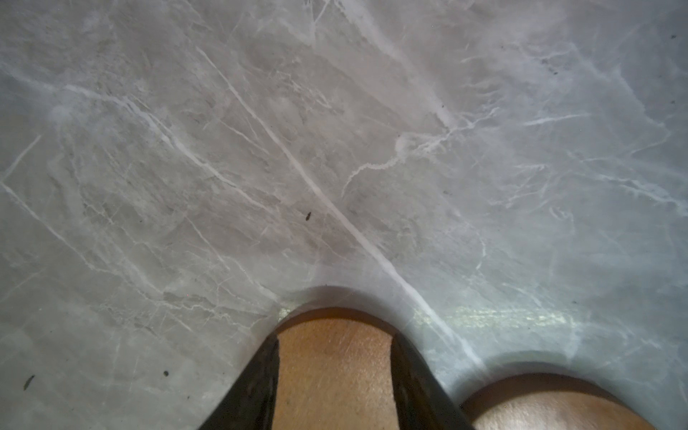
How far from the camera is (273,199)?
0.438 feet

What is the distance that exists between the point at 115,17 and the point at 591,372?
1.020 ft

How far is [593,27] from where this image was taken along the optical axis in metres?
0.11

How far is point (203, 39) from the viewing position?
13.4 cm

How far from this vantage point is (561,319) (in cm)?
11.9

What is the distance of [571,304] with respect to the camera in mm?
118

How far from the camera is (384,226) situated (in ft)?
0.42

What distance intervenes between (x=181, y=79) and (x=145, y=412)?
0.19 metres

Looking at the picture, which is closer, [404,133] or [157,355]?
[404,133]

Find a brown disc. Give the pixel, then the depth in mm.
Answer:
[335, 371], 123 mm

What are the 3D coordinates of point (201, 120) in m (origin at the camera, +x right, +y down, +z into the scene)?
(-0.076, -0.048, 0.136)

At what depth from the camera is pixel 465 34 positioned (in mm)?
118

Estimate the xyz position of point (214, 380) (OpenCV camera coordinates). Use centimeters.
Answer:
(-7.2, 9.4, 14.3)

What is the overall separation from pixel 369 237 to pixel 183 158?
0.11 metres

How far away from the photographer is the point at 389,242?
127mm

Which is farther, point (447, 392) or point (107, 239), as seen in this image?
point (107, 239)

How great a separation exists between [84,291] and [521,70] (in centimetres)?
27.3

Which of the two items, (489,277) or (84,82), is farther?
(84,82)
